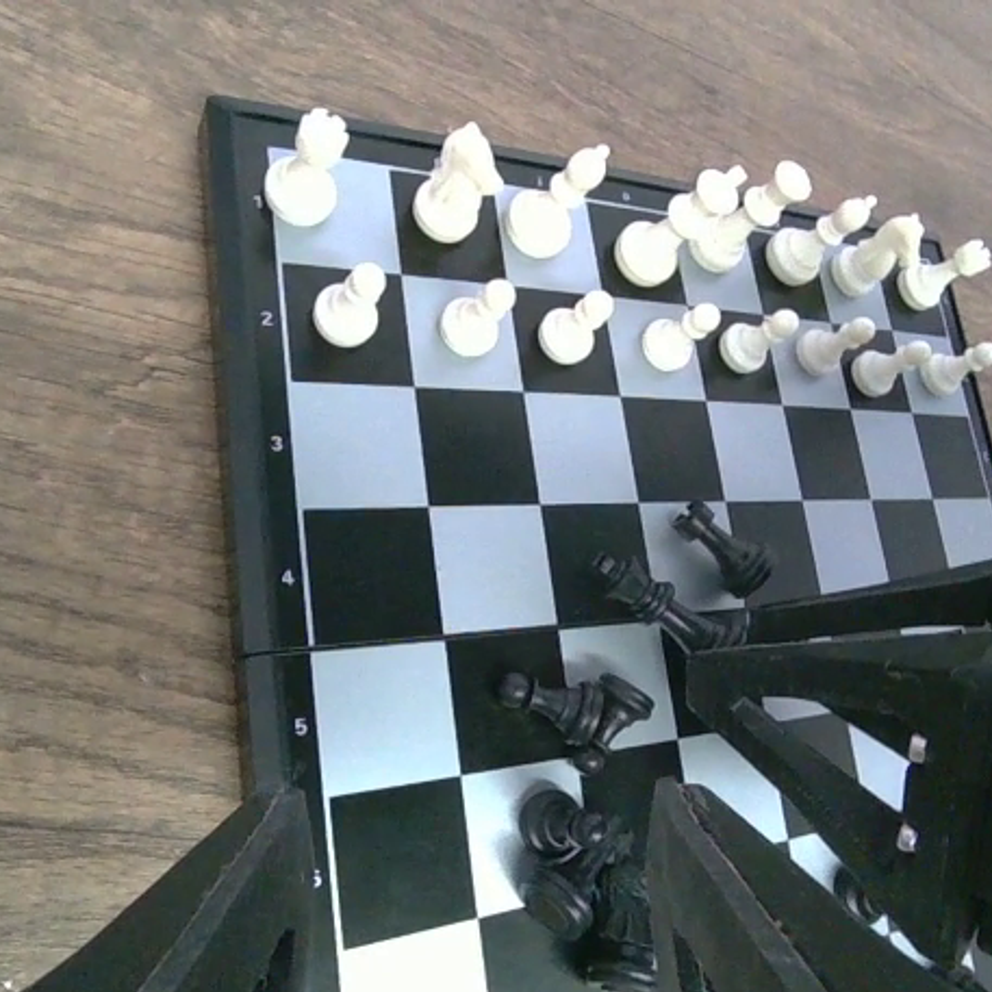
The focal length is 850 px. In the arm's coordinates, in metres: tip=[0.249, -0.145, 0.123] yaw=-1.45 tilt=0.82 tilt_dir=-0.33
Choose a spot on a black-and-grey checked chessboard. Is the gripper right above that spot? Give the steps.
Black-and-grey checked chessboard: pixel (428, 498)
Spot straight below the gripper: (271, 810)
Error right in the image ≈ 0.031 m
Error up in the image ≈ 0.074 m
Image right, in the arm's axes = (cos(yaw), sin(yaw)) = (cos(-1.45), sin(-1.45)) = (0.121, -0.993)
Image up, in the arm's axes = (-sin(yaw), cos(yaw)) = (0.993, 0.121)
Move = error right × image right + error up × image up = 0.031 × (0.121, -0.993) + 0.074 × (0.993, 0.121) = (0.077, -0.022) m
New position = tip + move = (0.249, -0.145) + (0.077, -0.022) = (0.326, -0.167) m
Distance to move = √(0.077² + (-0.022)²) = 0.080 m
Lined up (within 0.02 m)? 0.080 ≥ 0.02, so no
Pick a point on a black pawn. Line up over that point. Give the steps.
Black pawn: pixel (745, 563)
Spot straight below the gripper: (271, 810)
Error right in the image ≈ 0.123 m
Error up in the image ≈ 0.064 m
Image right, in the arm's axes = (cos(yaw), sin(yaw)) = (cos(-1.45), sin(-1.45)) = (0.121, -0.993)
Image up, in the arm's axes = (-sin(yaw), cos(yaw)) = (0.993, 0.121)
Move = error right × image right + error up × image up = 0.123 × (0.121, -0.993) + 0.064 × (0.993, 0.121) = (0.078, -0.114) m
New position = tip + move = (0.249, -0.145) + (0.078, -0.114) = (0.327, -0.259) m
Distance to move = √(0.078² + (-0.114)²) = 0.138 m
Lined up before moving (within 0.02 m)? 0.138 ≥ 0.02, so no
